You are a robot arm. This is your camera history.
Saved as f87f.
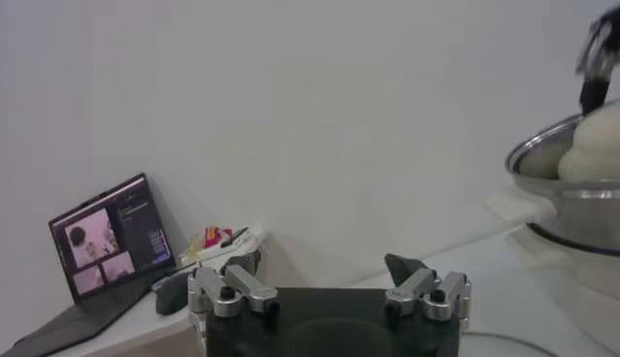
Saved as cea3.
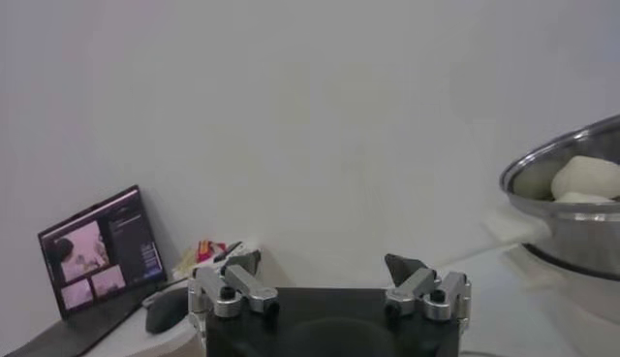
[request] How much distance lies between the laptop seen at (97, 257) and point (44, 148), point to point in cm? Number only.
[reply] 32.1
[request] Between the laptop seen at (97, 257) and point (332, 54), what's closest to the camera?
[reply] point (332, 54)
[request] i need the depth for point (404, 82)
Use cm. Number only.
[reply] 64.2
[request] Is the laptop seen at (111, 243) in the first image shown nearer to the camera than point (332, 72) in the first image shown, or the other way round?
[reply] point (332, 72) in the first image shown
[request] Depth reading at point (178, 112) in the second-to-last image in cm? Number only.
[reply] 75.6
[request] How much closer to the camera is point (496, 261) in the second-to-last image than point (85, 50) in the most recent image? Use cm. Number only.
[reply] 17.8
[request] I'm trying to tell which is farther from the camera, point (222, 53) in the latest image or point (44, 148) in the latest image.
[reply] point (44, 148) in the latest image
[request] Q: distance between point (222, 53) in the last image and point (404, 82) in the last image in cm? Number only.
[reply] 39.8
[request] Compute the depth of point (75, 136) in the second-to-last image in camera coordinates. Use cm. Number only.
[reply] 82.8
